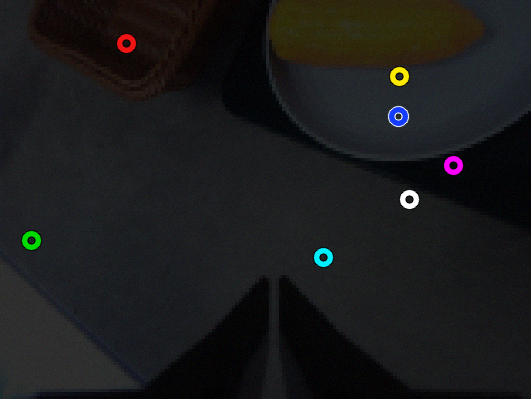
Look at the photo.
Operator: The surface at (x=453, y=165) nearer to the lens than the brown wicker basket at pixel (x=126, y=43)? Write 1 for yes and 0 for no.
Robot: 1
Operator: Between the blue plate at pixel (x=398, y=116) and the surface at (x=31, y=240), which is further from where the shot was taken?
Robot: The surface at (x=31, y=240).
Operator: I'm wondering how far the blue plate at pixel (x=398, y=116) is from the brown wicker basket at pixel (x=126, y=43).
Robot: 10.8in.
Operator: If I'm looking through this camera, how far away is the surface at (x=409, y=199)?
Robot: 9.9in.
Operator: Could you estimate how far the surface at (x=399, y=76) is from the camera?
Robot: 10.4in.
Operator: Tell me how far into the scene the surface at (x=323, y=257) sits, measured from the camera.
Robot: 10.5in.
